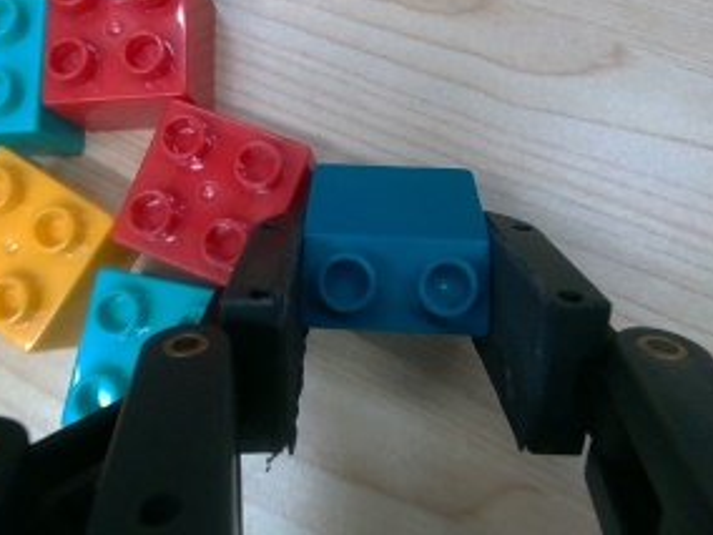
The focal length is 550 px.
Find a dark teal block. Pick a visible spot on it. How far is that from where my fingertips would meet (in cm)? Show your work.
Where the fingertips would meet: pixel (378, 264), depth ≈ 11.2 cm
Dark teal block: pixel (395, 244), depth ≈ 8.4 cm
Forward = object depth − fingertip depth = 8.4 − 11.2 = -2.8 cm
Right of the fingertips ≈ 0.0 cm
Down from the fingertips ≈ -0.5 cm
Total distance = √(forward² + right² + down²) = √((-2.8)² + 0.0² + (-0.5)²) = 2.8 cm
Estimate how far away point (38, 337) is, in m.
0.107
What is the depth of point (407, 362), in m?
0.118
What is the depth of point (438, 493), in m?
0.114
